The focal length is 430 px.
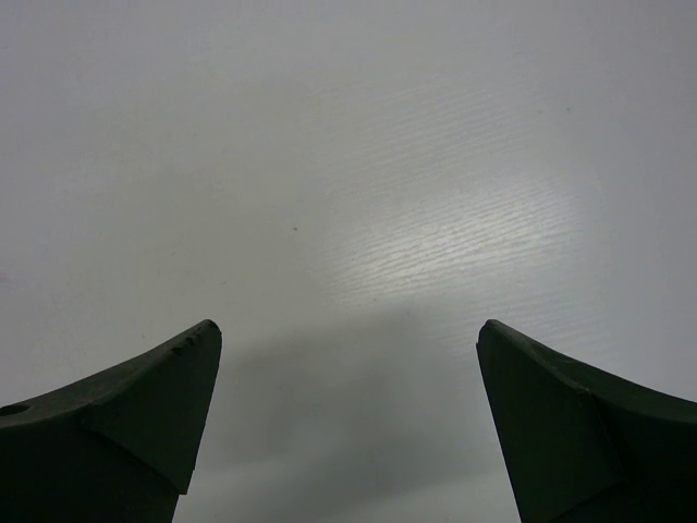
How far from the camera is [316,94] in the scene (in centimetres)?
26.5

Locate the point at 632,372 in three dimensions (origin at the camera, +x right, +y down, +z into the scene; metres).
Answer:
(0.154, 0.059, 0.234)

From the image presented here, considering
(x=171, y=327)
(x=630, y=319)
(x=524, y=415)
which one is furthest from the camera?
(x=171, y=327)

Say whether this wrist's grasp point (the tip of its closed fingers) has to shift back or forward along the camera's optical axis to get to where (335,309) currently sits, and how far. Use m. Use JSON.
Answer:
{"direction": "forward", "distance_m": 0.104}

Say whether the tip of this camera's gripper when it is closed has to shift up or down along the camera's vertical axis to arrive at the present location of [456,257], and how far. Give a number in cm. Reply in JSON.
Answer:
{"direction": "up", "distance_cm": 2.7}

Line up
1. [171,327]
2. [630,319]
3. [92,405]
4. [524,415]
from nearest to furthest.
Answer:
[92,405], [524,415], [630,319], [171,327]

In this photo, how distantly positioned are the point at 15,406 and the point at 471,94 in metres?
0.26

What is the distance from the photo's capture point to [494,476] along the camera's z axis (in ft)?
0.78

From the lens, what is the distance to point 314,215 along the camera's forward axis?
25.8cm

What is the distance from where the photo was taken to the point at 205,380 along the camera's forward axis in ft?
0.44

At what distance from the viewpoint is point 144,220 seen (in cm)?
26.9

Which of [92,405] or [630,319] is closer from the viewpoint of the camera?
[92,405]

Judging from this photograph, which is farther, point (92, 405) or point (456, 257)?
point (456, 257)

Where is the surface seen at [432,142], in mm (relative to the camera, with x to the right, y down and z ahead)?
(47, -73, 255)

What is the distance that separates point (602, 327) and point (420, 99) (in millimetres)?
168

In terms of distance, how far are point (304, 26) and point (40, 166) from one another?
19.5 cm

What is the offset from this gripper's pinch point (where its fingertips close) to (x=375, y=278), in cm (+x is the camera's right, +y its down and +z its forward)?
(1.5, -1.5, 10.3)

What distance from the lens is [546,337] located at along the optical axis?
0.24 m

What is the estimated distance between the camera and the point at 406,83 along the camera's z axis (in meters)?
0.26

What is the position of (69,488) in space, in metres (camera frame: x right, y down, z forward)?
(-0.047, 0.037, 0.069)

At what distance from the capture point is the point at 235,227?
26.2cm

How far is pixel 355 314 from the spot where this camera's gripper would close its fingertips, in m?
0.10

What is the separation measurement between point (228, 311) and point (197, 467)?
95 millimetres

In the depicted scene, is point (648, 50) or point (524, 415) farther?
point (648, 50)

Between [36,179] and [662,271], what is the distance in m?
0.39

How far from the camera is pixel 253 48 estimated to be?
27.1 cm

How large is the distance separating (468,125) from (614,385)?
199 mm
